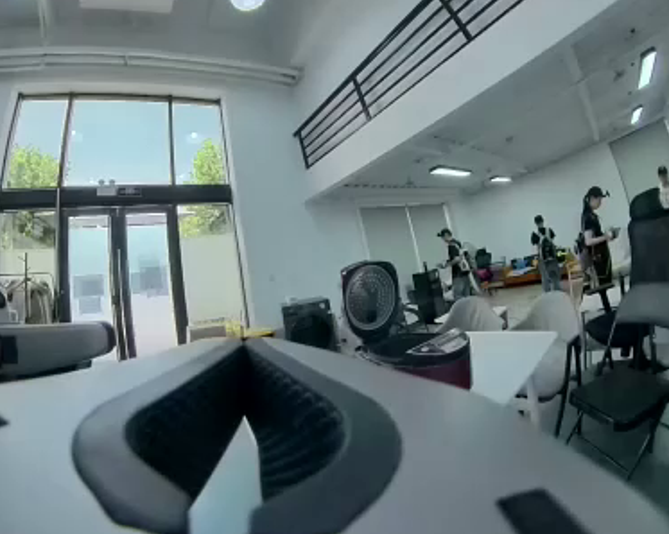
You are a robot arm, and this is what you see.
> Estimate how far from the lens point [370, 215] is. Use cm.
Somewhere near 555.4cm.
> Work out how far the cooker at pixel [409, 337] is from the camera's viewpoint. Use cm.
Somewhere near 104.5cm.
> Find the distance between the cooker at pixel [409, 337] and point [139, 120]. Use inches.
It's about 182.9in.
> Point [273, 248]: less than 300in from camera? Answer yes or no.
yes
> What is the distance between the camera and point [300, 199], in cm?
Roughly 449.6cm.
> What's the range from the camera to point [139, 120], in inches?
About 122.0in from the camera.
